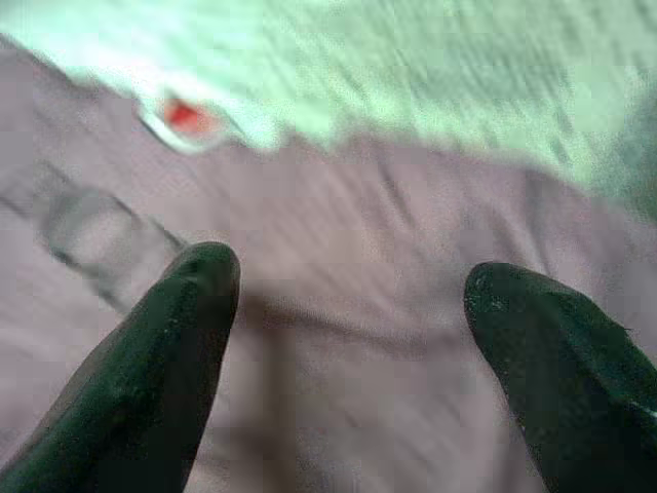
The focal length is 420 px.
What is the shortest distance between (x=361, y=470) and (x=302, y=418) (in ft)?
0.07

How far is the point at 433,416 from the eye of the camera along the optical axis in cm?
10.2

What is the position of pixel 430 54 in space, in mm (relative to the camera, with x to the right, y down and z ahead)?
(59, -114, 249)

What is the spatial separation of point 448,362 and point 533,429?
0.03 metres

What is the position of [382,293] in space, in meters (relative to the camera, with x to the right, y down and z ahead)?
(0.016, 0.015, 0.129)

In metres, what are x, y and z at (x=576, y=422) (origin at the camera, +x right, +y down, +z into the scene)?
(0.039, 0.028, 0.066)

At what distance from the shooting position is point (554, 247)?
13.3 centimetres

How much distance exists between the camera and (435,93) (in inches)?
8.74

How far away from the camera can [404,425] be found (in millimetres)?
103

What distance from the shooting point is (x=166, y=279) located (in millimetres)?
78

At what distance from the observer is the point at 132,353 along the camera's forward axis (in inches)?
2.41

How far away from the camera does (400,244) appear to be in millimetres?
145

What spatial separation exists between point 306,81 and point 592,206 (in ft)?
0.62

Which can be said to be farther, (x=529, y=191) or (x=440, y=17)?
(x=440, y=17)

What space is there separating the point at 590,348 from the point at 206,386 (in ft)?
0.22

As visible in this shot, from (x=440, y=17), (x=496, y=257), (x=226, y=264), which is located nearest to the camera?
(x=226, y=264)

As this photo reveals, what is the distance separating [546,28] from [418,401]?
21.9cm

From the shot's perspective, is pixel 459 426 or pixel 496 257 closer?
pixel 459 426

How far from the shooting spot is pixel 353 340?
4.69 inches

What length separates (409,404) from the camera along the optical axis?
10.5 centimetres

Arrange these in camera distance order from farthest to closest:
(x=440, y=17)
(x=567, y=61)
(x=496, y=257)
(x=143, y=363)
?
(x=440, y=17), (x=567, y=61), (x=496, y=257), (x=143, y=363)

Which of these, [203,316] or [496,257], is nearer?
[203,316]
